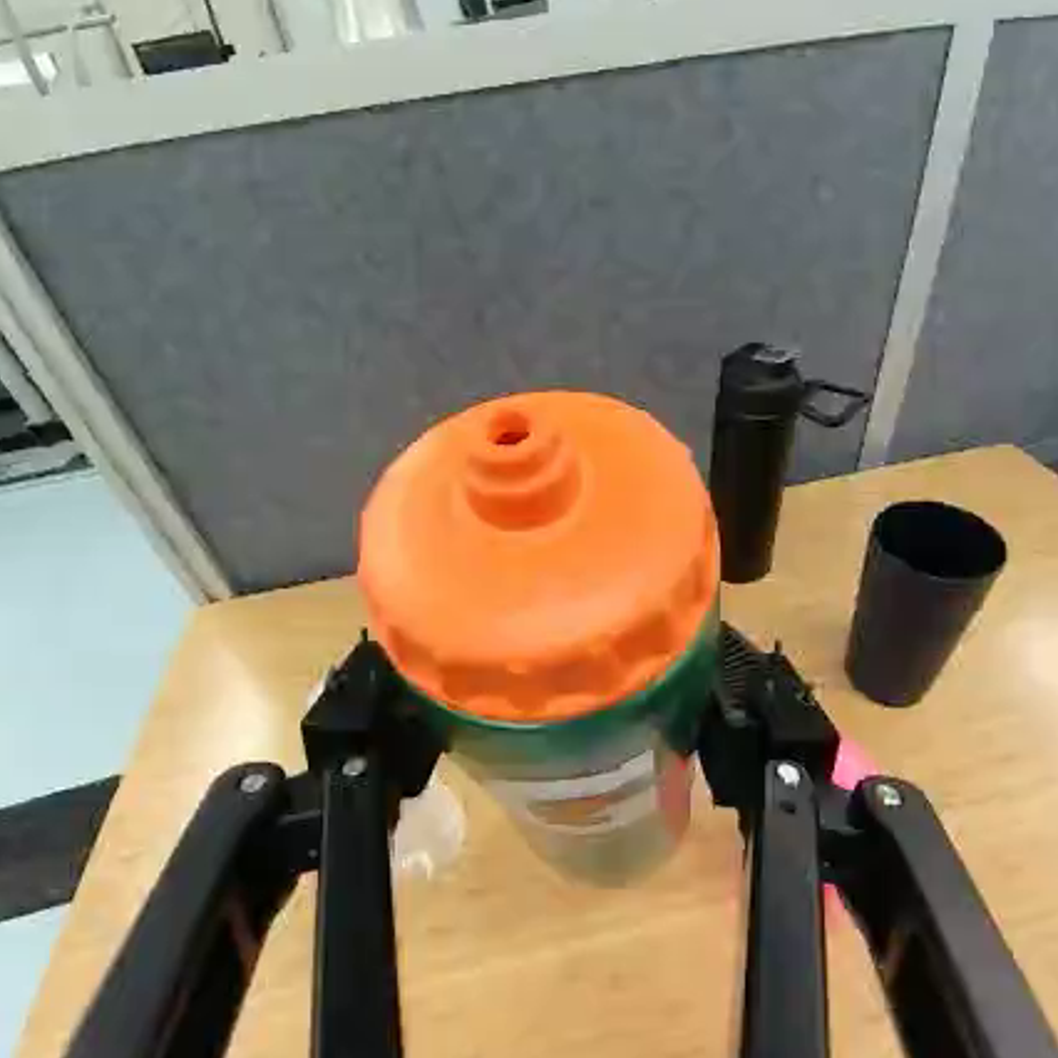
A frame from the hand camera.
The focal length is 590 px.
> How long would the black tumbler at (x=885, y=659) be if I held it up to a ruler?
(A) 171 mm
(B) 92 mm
(A)
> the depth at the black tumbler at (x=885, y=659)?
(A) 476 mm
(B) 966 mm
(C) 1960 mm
(A)
